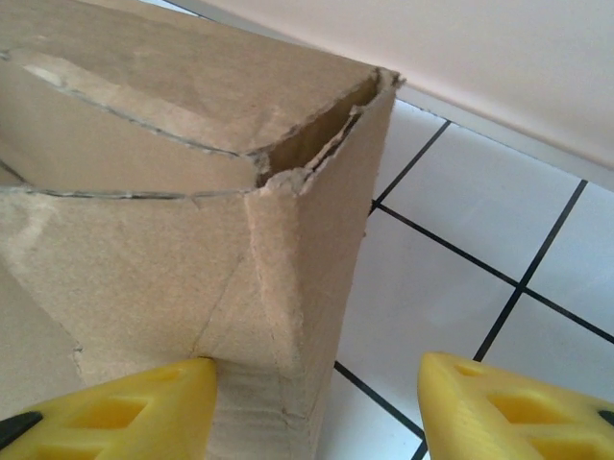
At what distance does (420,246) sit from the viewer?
0.236m

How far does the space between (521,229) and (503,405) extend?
195 millimetres

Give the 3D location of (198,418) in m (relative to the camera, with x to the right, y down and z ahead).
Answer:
(-0.024, 0.041, 0.082)

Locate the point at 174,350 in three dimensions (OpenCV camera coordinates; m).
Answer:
(-0.031, 0.028, 0.088)

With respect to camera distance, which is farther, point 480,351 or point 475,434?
point 480,351

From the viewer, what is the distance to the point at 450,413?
0.073m

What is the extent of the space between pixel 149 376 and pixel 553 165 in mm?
283

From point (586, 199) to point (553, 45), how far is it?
0.102 meters

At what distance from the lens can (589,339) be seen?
0.196 meters

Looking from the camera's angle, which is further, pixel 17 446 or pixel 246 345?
pixel 246 345

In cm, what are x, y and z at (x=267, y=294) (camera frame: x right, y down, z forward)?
(-0.7, 1.2, 6.8)

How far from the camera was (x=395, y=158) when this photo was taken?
276mm

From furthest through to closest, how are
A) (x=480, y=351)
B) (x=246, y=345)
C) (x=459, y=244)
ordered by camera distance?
(x=459, y=244)
(x=480, y=351)
(x=246, y=345)

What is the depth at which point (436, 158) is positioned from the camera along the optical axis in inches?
10.72

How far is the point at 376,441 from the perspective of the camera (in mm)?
181

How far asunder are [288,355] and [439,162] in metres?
0.227

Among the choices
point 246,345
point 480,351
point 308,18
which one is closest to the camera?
point 246,345

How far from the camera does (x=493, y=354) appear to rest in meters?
0.197

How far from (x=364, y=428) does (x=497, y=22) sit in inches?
10.60

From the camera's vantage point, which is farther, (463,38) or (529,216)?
(463,38)

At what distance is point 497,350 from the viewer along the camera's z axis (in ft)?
0.650

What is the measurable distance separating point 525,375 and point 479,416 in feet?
0.522

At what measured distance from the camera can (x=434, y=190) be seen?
0.844 feet
